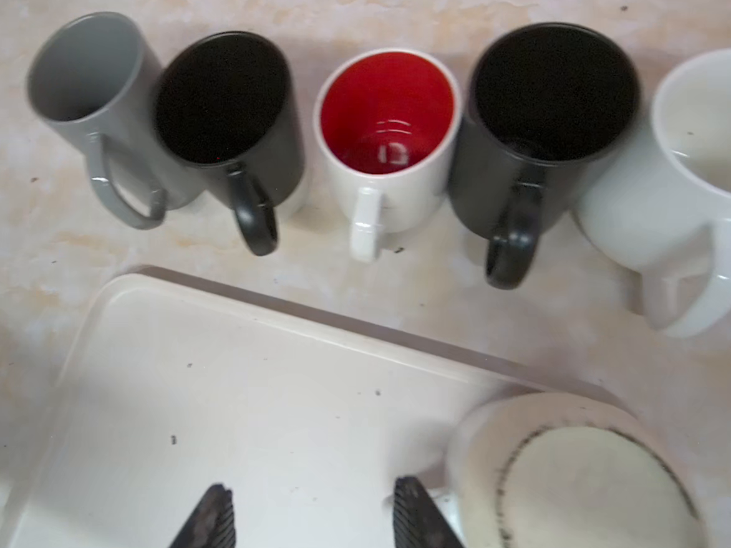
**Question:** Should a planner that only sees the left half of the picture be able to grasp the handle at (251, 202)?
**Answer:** Yes.

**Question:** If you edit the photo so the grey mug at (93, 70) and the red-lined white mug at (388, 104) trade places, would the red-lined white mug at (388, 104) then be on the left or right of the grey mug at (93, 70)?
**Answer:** Left.

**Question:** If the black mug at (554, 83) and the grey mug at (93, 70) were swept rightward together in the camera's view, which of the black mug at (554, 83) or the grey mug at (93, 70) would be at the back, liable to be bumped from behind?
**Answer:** The grey mug.

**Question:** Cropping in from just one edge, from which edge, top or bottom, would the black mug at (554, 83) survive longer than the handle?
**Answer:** Bottom.

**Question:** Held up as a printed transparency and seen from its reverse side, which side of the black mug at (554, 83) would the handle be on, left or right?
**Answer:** Right.

